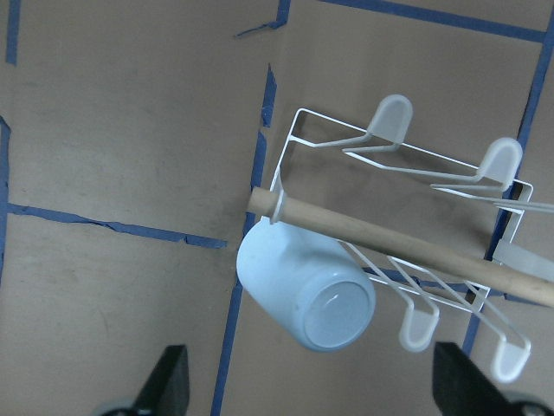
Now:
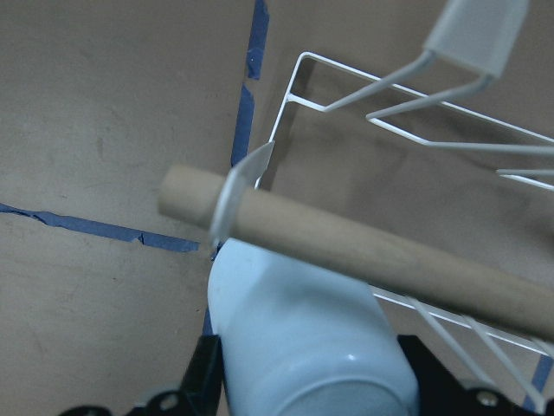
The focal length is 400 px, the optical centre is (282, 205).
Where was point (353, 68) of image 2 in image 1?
[333, 119]
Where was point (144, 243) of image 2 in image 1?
[187, 242]
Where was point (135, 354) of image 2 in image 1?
[179, 326]
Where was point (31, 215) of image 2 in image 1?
[104, 224]
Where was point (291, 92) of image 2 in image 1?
[291, 134]
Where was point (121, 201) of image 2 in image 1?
[171, 213]
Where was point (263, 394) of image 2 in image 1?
[294, 301]
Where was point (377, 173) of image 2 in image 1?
[352, 189]
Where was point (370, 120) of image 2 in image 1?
[346, 152]
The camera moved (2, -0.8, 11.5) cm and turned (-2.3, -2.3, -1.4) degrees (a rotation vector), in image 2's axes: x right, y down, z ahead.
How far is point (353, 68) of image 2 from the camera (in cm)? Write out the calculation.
In image 1: (333, 119)
Lens distortion: small
Corrected for the turn = (333, 119) rotated by (2.3, 2.3, 1.4) degrees = (352, 103)
Parallax in y = 103 − 68 = 35 px
Pixels from centre = 103 − 205 = -102 px
Depth = (focal length × move down − pixels from centre × move ahead) / parallax = (400 × (-0.8) − (-102) × 11.5) / 35 = (-320 − (-1173)) / 35 = 853 / 35 = 24.4 cm
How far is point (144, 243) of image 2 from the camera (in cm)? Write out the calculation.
In image 1: (187, 242)
Lens distortion: small
Corrected for the turn = (187, 242) rotated by (2.3, 2.3, 1.4) degrees = (203, 223)
Parallax in x = 203 − 144 = 59 px
Pixels from centre = 203 − 282 = -79 px
Depth = (focal length × move right − pixels from centre × move ahead) / parallax = (400 × 2 − (-79) × 11.5) / 59 = (800 − (-908.5)) / 59 = 1708.5 / 59 = 29.0 cm
